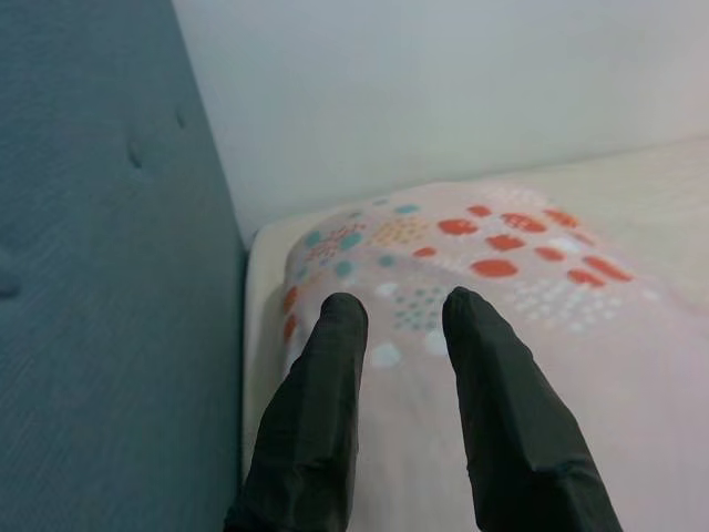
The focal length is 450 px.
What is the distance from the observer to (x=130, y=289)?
293mm

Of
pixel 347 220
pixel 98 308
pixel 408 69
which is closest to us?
pixel 98 308

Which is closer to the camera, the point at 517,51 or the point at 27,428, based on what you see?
the point at 27,428

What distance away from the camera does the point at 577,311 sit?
30.4 centimetres

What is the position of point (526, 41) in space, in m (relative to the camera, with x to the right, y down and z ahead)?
(0.314, -0.409, 0.828)

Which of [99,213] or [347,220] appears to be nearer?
[99,213]

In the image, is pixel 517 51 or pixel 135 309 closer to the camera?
pixel 135 309

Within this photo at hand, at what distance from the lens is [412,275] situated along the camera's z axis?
35.9cm

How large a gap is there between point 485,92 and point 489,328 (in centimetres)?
86.3

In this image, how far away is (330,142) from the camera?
0.83m

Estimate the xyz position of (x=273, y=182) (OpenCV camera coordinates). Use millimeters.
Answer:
(-153, -149, 830)

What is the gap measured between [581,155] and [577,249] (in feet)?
2.31

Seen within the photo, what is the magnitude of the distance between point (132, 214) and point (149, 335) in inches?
3.60

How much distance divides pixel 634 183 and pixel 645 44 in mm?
298

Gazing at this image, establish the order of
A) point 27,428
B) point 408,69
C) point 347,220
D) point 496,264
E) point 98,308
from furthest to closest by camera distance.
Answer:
point 408,69, point 347,220, point 496,264, point 98,308, point 27,428

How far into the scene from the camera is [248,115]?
0.78m

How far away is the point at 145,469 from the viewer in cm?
25.4

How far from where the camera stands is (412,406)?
25.5cm

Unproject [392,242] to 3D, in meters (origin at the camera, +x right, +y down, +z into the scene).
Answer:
(0.033, -0.019, 0.411)

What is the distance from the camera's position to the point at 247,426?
1.523ft

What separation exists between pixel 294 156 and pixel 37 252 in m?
0.65

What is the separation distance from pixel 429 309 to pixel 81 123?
10.13 inches

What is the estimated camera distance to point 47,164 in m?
0.23
